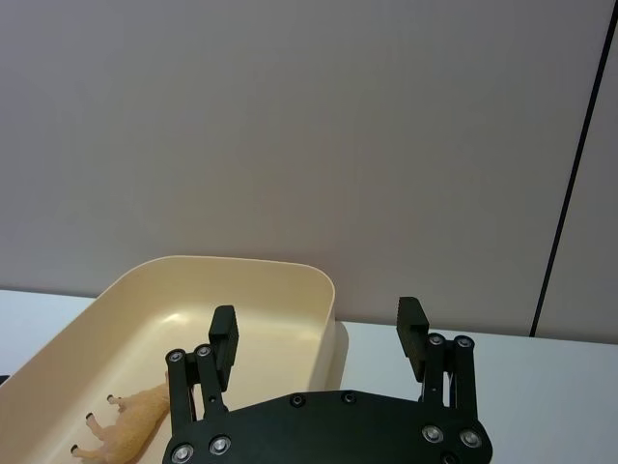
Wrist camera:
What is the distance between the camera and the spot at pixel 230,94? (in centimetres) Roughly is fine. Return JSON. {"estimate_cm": 32}
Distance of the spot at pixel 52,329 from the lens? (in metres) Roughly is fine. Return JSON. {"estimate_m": 0.50}
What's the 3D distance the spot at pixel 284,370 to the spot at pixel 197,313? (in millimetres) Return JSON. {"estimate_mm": 138}
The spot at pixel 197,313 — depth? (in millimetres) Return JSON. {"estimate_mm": 462}
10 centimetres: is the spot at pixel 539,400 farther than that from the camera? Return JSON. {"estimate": true}
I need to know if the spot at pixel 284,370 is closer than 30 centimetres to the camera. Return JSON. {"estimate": false}
